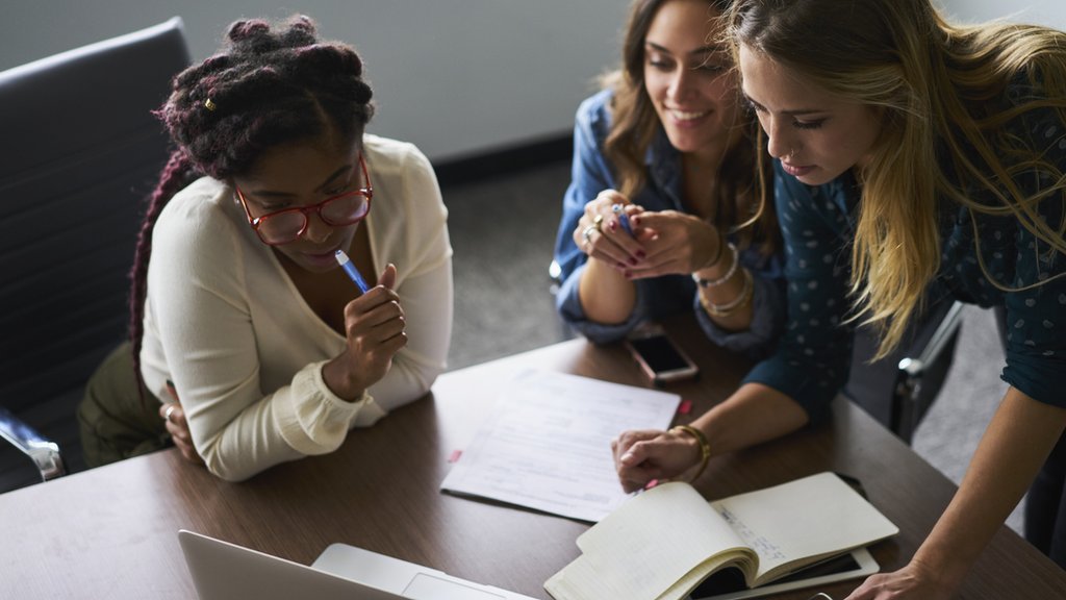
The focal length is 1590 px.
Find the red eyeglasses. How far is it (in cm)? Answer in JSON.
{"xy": [300, 217], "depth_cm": 171.3}
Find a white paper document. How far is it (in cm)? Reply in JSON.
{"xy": [558, 443], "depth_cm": 183.5}
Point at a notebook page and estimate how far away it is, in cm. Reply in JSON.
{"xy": [803, 519], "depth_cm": 169.3}
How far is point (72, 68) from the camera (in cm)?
205.8
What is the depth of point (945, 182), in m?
1.62
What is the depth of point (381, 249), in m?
1.88
